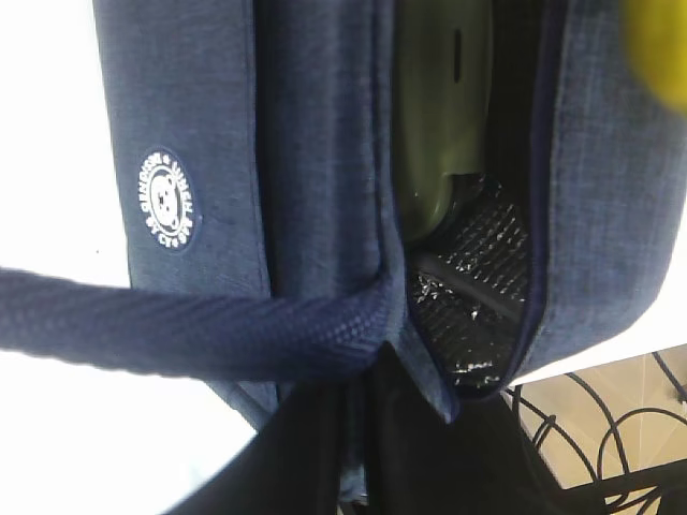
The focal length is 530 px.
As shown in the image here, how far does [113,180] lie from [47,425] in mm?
131

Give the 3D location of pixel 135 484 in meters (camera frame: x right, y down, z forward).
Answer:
(-0.115, 0.135, 0.294)

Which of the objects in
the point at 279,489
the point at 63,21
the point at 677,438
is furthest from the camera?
the point at 677,438

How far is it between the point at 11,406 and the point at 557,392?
131.3 centimetres

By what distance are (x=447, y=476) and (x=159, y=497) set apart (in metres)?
0.28

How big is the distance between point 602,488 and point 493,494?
60.8 cm

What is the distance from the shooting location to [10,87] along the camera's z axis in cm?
24.3

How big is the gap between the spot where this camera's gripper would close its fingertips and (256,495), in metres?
0.06

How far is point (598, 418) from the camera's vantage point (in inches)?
55.25

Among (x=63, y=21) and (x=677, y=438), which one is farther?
(x=677, y=438)

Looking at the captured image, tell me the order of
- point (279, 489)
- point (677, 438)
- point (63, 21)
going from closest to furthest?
point (279, 489) → point (63, 21) → point (677, 438)

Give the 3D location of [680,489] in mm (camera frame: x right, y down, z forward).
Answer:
(324, 240, 511)

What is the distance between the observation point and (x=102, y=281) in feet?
0.89

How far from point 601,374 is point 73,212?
140.2cm

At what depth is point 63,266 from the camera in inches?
10.36

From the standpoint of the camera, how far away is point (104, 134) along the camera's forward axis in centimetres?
25.8

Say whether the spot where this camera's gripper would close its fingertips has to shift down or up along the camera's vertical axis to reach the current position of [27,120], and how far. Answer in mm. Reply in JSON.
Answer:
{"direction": "up", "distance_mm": 87}

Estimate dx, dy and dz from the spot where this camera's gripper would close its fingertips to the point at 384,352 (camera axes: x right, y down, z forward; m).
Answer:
(0.006, -0.008, -0.011)

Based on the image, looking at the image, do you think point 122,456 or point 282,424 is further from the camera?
point 122,456

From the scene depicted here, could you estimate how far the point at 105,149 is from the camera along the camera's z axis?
259 mm

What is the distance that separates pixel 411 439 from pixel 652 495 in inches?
22.95

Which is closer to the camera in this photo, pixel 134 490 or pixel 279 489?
pixel 279 489

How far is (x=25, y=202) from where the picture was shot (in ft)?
0.83

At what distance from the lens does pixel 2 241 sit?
0.25 m

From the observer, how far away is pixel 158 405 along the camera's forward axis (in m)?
0.29

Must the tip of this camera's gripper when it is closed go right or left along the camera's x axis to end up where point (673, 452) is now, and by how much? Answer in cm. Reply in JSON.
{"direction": "right", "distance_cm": 93.8}

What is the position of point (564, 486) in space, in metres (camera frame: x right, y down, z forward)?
(0.251, 0.281, 0.608)
